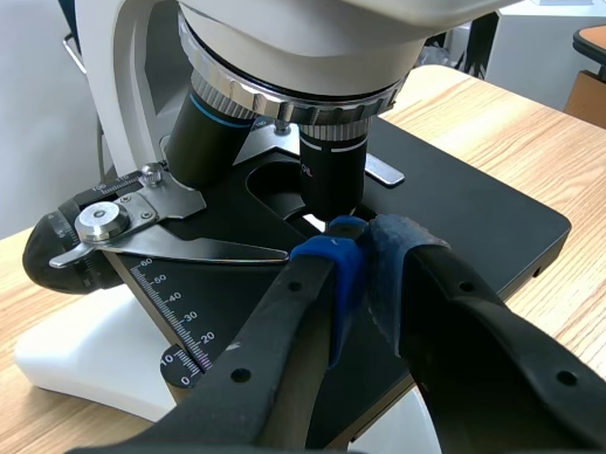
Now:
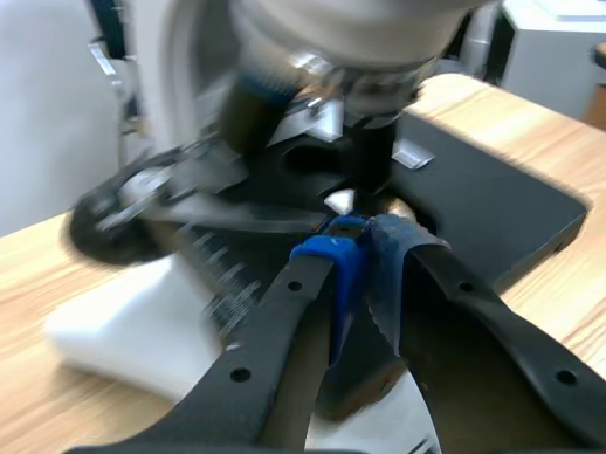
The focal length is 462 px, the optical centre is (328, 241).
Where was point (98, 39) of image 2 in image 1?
[71, 36]
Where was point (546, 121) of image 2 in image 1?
[528, 113]
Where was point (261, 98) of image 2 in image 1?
[218, 122]
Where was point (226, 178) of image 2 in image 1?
[188, 203]
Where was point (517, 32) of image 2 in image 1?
[500, 17]
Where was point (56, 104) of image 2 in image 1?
[32, 105]
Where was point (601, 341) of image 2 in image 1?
[588, 340]
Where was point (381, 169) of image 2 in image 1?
[350, 192]
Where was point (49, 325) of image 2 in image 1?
[20, 349]
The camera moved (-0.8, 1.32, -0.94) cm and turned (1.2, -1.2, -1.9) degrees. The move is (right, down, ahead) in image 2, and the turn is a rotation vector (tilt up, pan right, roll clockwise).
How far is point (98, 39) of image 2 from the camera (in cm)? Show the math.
Match in image 1: (71, 36)
Lens distortion: small
With the camera's turn undone = (71, 36) rotated by (-1.2, 1.2, 1.9) degrees = (92, 42)
Shift in x = 92 − 98 = -6 px, too small to triangulate
Estimated depth ≈ 112.3 cm
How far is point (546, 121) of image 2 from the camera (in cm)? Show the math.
Match in image 1: (528, 113)
Lens distortion: small
With the camera's turn undone = (528, 113) rotated by (-1.2, 1.2, 1.9) degrees = (542, 129)
Shift in y = 129 − 121 = 8 px, too small to triangulate
Estimated depth ≈ 61.7 cm
